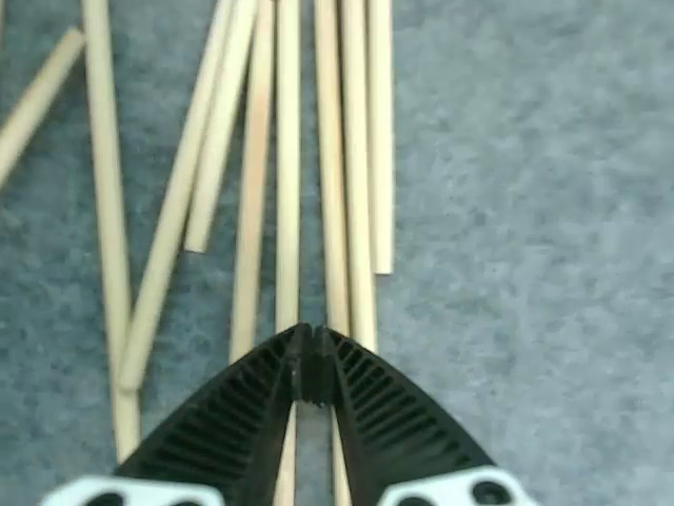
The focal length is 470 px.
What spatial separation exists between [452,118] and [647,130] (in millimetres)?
62

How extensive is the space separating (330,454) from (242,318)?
49 mm

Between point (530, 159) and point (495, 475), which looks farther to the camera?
point (530, 159)

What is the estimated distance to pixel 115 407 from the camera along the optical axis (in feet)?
0.458

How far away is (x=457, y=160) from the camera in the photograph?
15.0 centimetres

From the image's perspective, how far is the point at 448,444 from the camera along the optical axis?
8.8 cm

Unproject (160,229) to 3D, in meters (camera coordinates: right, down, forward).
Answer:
(-0.056, -0.007, 0.141)

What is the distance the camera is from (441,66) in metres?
0.151

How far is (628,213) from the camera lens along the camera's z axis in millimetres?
149

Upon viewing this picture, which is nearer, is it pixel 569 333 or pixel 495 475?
pixel 495 475

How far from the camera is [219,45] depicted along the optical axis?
146 mm

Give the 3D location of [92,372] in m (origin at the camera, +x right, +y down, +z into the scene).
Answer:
(-0.078, 0.036, 0.144)

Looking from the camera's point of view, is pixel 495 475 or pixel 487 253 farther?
pixel 487 253

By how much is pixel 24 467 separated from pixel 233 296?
8.0cm

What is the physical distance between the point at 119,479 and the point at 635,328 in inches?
5.69

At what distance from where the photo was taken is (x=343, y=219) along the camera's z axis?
0.146 m

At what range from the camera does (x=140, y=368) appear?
139mm

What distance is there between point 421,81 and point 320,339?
0.285ft

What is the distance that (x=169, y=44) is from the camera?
0.493 feet

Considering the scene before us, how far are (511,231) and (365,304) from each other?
0.051 meters

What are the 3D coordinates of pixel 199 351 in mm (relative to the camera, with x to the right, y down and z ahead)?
(-46, 30, 145)
